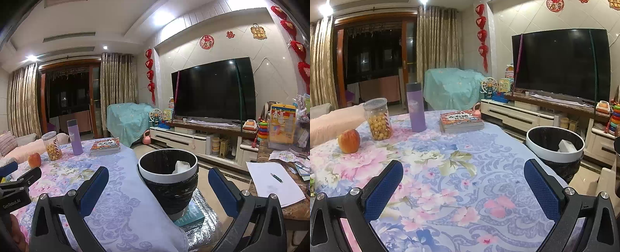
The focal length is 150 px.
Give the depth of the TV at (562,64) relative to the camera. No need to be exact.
1.14 m
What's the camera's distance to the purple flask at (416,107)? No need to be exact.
0.54 m
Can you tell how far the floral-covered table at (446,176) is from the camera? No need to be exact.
0.31 m
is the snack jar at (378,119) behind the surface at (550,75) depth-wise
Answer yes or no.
no
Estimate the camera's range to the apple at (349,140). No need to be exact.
0.38 m
